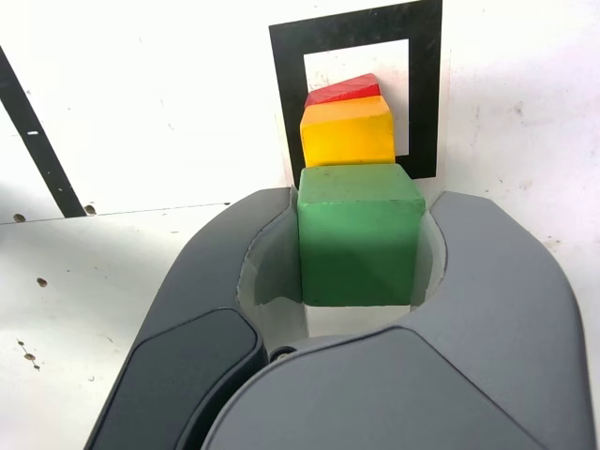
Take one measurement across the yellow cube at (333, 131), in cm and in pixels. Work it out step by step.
Physical size ~ 3.8 cm
Opposite edges: (301, 133), (392, 128)
Size in the image = sqrt((392 - 301)**2 + (133 - 128)**2) = 91 px
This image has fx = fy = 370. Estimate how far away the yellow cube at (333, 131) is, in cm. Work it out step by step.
Depth = focal length * physical size / size in the image = 370 * 3.8 / 91 = 15.5 cm
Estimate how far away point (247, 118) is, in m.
0.240
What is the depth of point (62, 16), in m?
0.218
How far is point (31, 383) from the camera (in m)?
0.411
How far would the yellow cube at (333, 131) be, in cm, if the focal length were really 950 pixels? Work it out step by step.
Depth = focal length * physical size / size in the image = 950 * 3.8 / 91 = 39.7 cm
